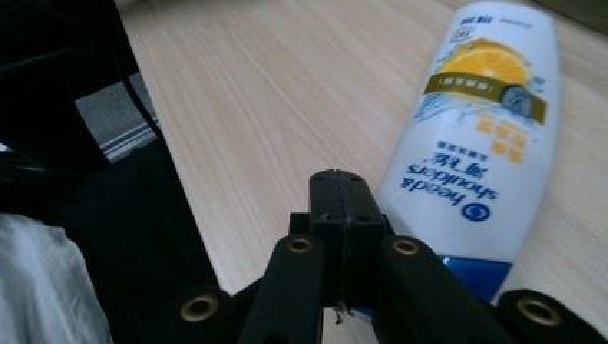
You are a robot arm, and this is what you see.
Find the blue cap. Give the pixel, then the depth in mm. (x=475, y=277), 107 mm
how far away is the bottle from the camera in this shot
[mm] 124
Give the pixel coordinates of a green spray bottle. Not in this picture
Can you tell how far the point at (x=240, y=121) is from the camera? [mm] 202
